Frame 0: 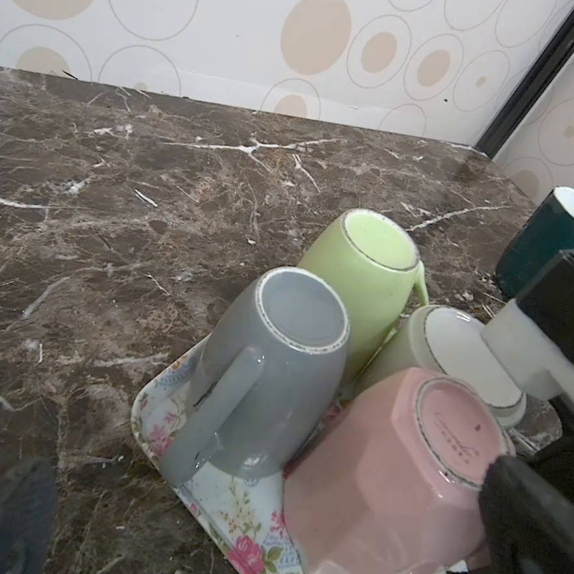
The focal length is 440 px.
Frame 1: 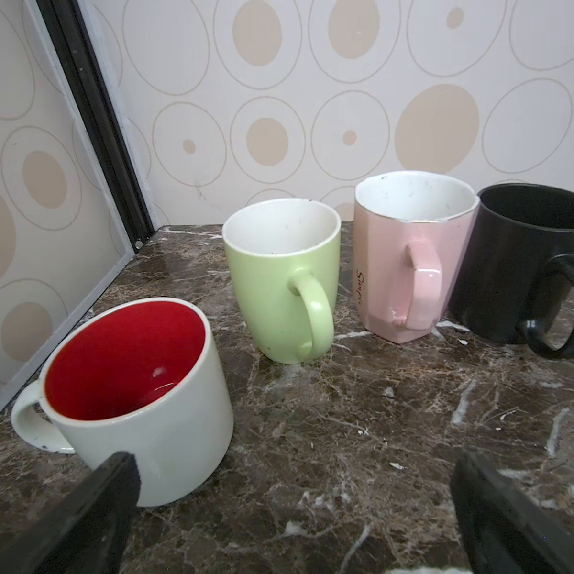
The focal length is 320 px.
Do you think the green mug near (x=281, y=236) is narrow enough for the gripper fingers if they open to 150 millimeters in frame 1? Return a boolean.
True

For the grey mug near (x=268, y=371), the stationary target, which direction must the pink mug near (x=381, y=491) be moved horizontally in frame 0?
Left

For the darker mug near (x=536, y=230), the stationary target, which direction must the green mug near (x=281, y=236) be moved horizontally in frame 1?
Right

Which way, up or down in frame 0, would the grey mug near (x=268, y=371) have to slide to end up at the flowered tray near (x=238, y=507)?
Down

